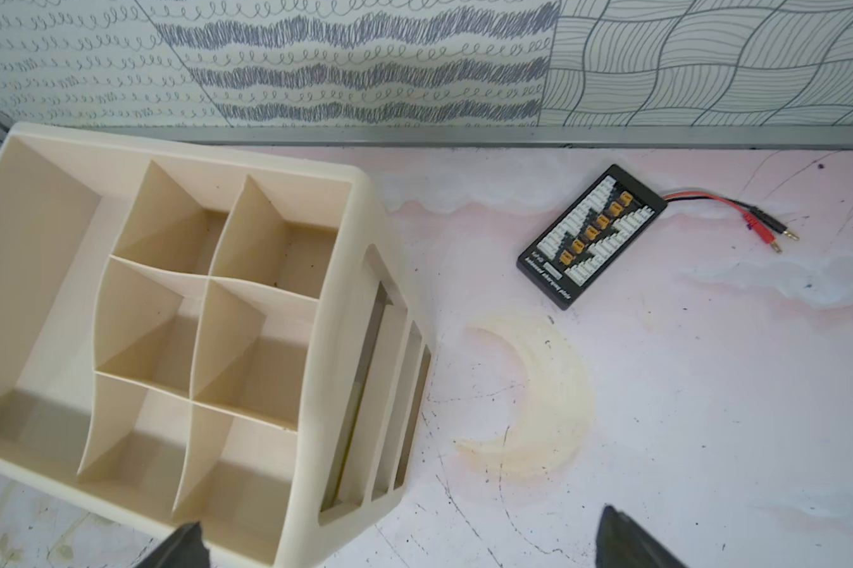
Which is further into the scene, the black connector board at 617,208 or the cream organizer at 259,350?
The black connector board
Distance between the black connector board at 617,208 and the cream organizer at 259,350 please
37.7 cm
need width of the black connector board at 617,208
6.6 cm
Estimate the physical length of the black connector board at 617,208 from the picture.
14.6 cm
